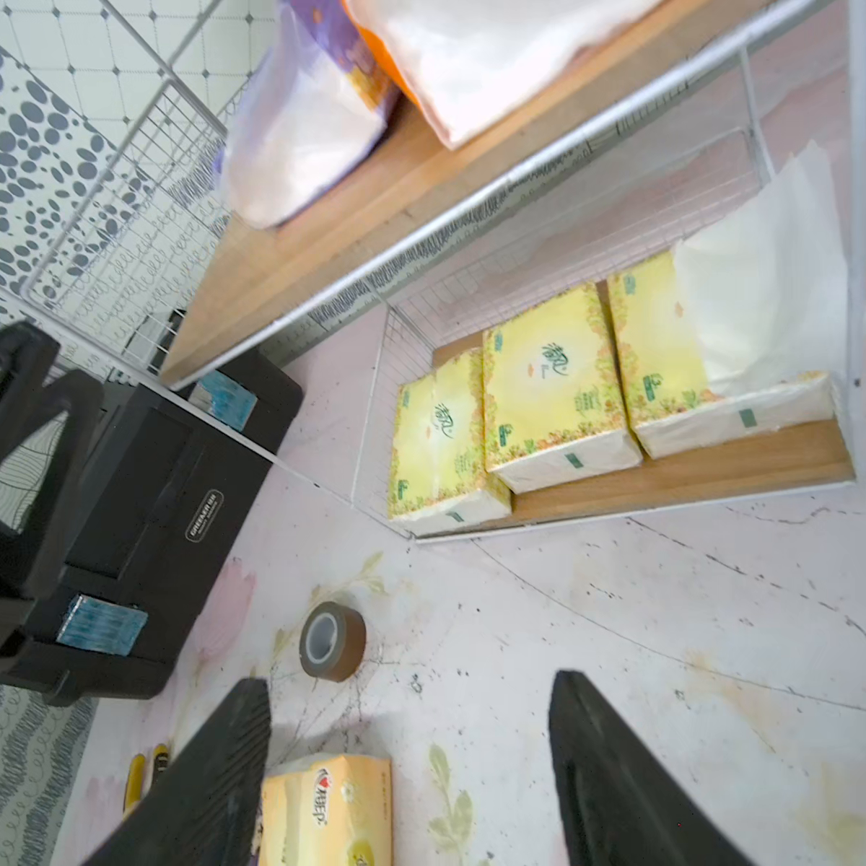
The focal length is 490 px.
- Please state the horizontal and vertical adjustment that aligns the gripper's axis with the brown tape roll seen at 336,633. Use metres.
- Left 0.059 metres, down 0.239 metres.
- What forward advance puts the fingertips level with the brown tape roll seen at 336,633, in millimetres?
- 226 millimetres.
